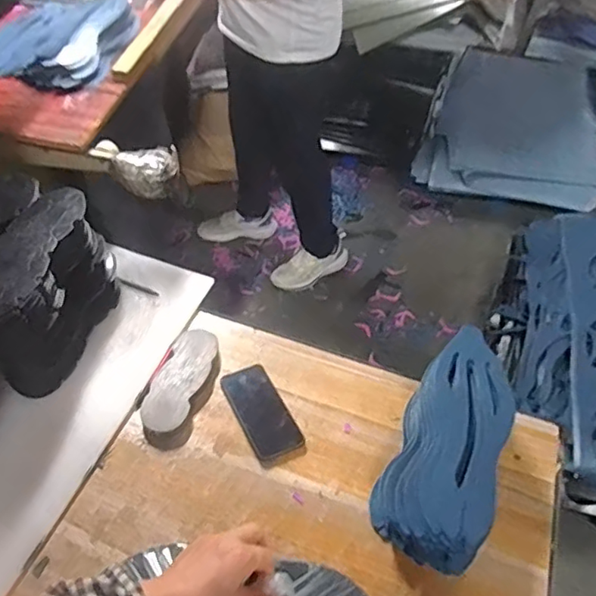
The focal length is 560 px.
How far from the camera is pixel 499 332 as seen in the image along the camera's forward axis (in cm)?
174.6

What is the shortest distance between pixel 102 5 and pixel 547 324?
1360mm

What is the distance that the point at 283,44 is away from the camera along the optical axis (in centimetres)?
143.8

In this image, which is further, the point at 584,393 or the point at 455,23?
the point at 455,23

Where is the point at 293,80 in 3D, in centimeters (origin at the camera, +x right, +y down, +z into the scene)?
(-2.5, -75.2, 203.2)

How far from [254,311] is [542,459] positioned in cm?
123.0

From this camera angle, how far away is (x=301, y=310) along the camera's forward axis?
1984mm

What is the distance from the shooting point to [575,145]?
2563mm

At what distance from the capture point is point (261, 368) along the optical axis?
0.928 metres

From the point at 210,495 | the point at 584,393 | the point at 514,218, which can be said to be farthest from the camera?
the point at 514,218

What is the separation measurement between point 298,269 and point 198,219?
492 millimetres

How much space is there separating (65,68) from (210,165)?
112.0 cm

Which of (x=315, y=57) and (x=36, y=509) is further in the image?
(x=315, y=57)

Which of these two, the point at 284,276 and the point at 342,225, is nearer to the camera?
the point at 284,276

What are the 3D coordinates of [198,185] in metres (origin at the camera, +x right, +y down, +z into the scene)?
(-0.398, -0.441, 2.216)

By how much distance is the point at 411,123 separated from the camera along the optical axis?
7.641 feet

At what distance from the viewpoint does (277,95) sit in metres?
2.040

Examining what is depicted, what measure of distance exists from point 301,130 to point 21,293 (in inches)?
60.83

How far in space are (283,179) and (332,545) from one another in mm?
1647

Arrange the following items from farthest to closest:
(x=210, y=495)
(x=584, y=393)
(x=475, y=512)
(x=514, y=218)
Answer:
(x=514, y=218) → (x=584, y=393) → (x=210, y=495) → (x=475, y=512)

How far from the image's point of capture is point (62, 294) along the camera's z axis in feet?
2.614

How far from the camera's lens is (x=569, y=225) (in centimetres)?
192.6

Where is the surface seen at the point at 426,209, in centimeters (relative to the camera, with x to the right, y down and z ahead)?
(51.6, -35.7, 242.5)
